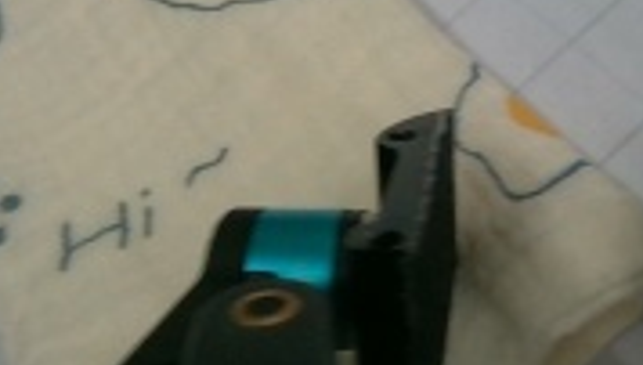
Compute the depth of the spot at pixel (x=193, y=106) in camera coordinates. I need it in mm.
The spot at pixel (x=193, y=106) sits about 122 mm away.
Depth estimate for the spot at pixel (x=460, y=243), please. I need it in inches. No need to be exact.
The depth is 4 in.
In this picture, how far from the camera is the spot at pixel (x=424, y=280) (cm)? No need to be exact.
It's 7 cm away.
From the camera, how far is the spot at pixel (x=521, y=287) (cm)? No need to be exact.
9 cm or so.
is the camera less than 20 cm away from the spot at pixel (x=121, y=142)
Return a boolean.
True
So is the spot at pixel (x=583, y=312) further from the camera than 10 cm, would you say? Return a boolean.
False
